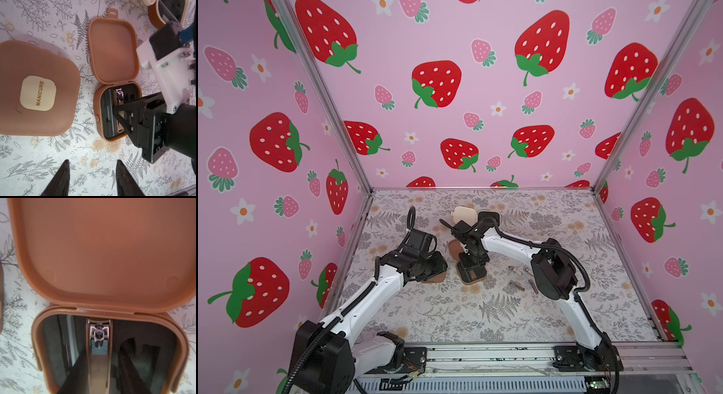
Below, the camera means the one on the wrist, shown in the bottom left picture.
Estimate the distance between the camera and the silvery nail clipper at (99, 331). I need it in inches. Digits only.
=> 3.1
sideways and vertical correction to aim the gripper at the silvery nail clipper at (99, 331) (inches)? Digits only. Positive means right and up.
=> (-0.1, 1.2)
